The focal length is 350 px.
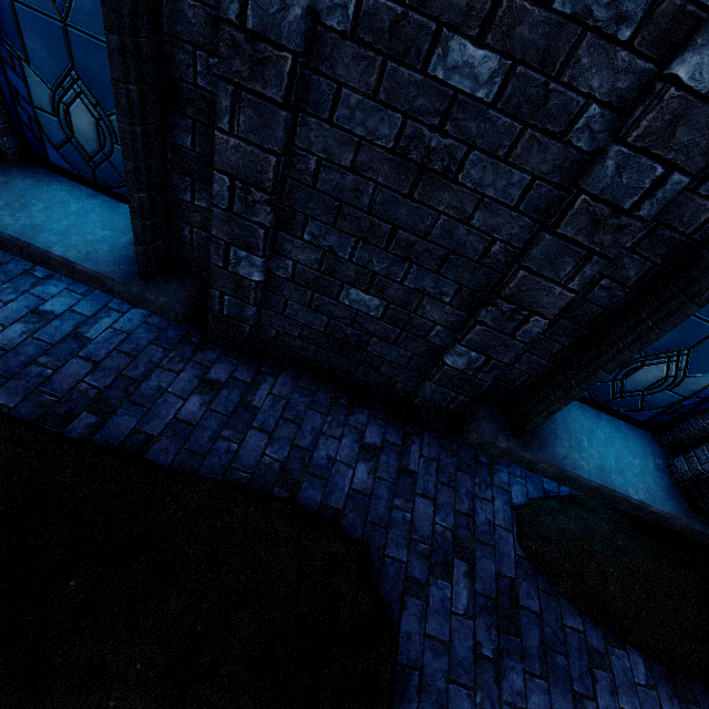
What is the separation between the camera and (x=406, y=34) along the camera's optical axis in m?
1.65

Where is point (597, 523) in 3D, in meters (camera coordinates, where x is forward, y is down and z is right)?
(3.23, 1.54, 2.22)

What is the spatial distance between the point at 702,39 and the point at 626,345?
145 cm

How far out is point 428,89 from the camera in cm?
177

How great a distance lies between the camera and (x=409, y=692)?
2.15 meters

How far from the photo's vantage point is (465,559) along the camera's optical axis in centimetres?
279

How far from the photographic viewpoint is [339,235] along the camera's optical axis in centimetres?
241

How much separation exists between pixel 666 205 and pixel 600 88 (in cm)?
71

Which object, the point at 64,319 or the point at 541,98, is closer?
the point at 541,98

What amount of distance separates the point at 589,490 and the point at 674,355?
1292mm

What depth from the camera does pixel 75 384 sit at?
2.69 metres

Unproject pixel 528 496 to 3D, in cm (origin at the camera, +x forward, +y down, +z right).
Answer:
(338, 136, 166)

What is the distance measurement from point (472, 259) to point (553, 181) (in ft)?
1.94

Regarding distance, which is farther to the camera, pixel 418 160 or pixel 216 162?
pixel 216 162

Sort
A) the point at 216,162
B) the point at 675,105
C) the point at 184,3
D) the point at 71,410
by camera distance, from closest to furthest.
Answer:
the point at 675,105 < the point at 184,3 < the point at 216,162 < the point at 71,410

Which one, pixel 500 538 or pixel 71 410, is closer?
pixel 71 410

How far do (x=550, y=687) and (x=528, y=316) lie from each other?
99.7 inches

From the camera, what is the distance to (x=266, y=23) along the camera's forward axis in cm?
170

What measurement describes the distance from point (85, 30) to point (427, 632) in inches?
180

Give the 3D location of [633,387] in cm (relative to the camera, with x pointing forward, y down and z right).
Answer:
(315, 29, 247)

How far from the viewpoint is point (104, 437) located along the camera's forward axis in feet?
8.29

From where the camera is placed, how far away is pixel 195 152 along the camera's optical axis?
7.43 feet

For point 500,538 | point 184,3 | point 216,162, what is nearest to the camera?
point 184,3
